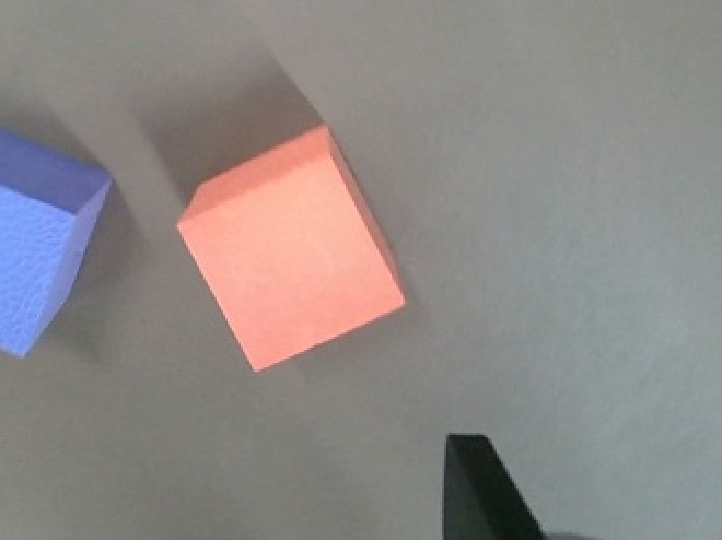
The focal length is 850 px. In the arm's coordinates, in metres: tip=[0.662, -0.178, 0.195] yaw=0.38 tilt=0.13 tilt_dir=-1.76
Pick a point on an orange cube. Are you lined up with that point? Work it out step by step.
Orange cube: pixel (294, 248)
Spot straight below the gripper: (247, 262)
Error right in the image ≈ 0.016 m
Error up in the image ≈ 0.005 m
Image right, in the arm's axes = (cos(yaw), sin(yaw)) = (cos(0.38), sin(0.38)) = (0.929, 0.371)
Image up, in the arm's axes = (-sin(yaw), cos(yaw)) = (-0.371, 0.929)
Move = error right × image right + error up × image up = 0.016 × (0.929, 0.371) + 0.005 × (-0.371, 0.929) = (0.013, 0.011) m
Goal = tip + move = (0.662, -0.178) + (0.013, 0.011) = (0.675, -0.167) m
Distance to move = √(0.013² + 0.011²) = 0.017 m
Lined up (within 0.02 m)? 0.017 < 0.02, so yes
